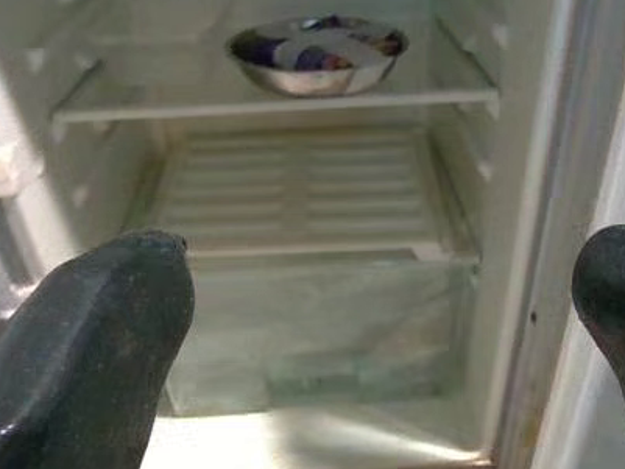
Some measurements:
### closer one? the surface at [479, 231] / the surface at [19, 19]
surface at [19, 19]

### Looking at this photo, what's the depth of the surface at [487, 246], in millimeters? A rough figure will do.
611

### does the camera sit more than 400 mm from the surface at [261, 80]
yes

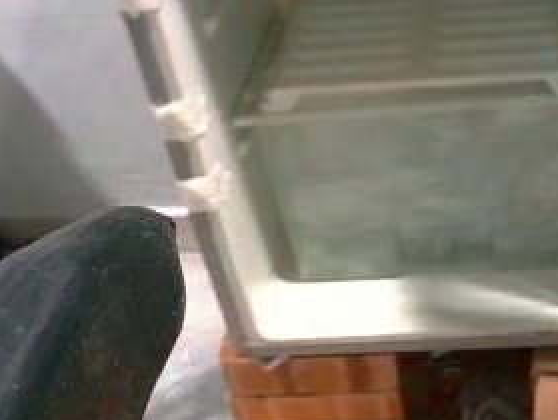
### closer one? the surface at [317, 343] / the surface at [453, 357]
surface at [317, 343]

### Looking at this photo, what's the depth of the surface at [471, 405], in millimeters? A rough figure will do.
1030

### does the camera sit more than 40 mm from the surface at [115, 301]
yes

